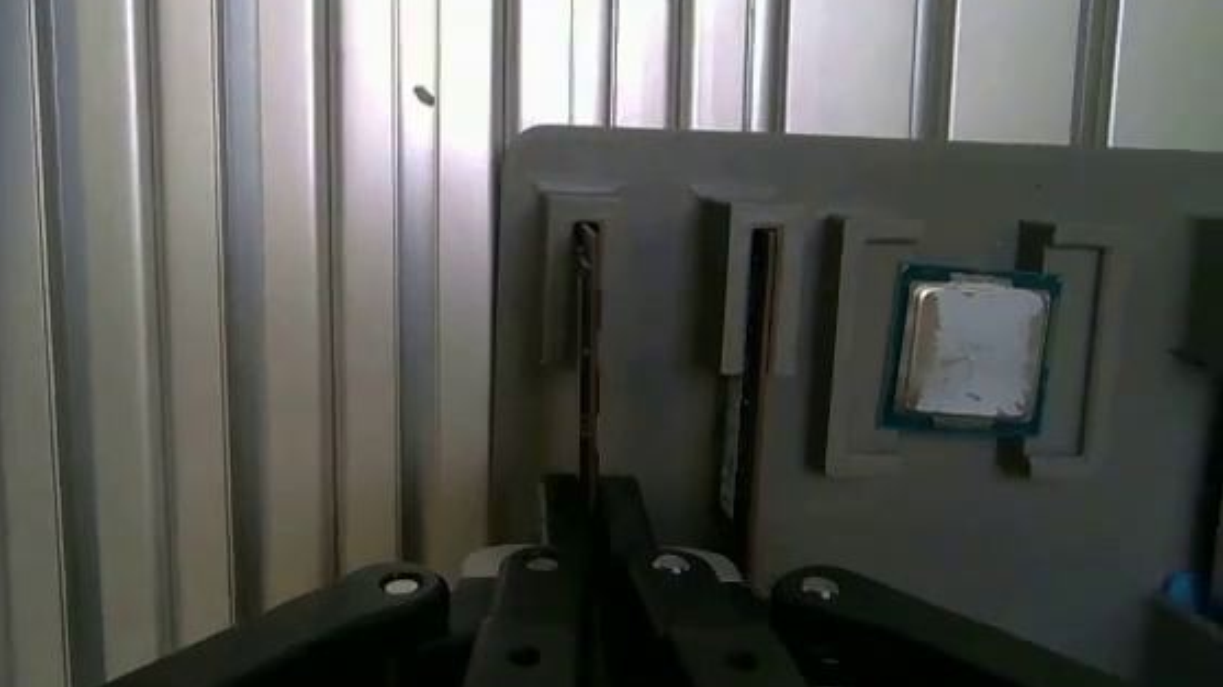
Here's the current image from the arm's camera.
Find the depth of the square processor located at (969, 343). 7 inches from the camera.
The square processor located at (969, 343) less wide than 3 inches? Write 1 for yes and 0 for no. 1
